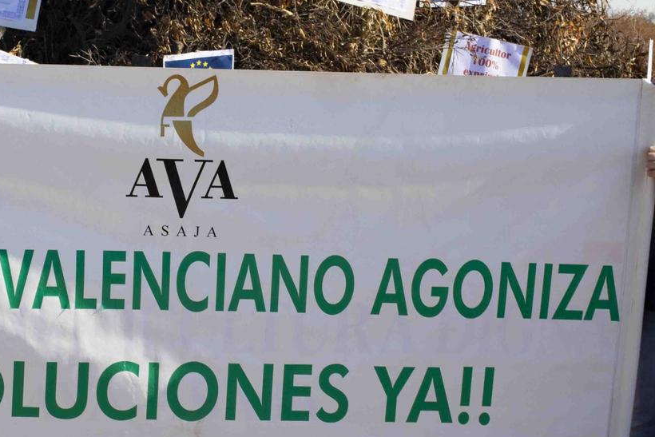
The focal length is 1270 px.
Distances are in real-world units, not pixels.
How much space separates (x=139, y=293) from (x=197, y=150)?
489 millimetres

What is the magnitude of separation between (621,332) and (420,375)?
66 centimetres

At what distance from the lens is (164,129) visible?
393cm

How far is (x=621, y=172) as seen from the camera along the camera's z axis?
4.18 m

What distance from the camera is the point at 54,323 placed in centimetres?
395

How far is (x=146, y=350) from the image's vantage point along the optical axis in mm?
4027

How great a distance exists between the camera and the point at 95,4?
24.8 ft

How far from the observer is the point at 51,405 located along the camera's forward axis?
3976mm

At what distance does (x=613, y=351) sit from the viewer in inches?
169

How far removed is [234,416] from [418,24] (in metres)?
4.71

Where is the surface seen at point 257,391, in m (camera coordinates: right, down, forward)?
(-0.23, 0.55, 4.11)

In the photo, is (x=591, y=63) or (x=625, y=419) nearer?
(x=625, y=419)

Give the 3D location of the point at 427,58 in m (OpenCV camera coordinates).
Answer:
(0.63, -1.02, 8.22)

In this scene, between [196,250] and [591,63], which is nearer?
[196,250]

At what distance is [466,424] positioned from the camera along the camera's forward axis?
167 inches

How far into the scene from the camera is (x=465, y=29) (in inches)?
334

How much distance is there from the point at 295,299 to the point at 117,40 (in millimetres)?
4035

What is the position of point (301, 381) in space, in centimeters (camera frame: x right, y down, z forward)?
(-9, 52, 413)

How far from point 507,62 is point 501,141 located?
11.8 feet

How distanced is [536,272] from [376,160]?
25.1 inches
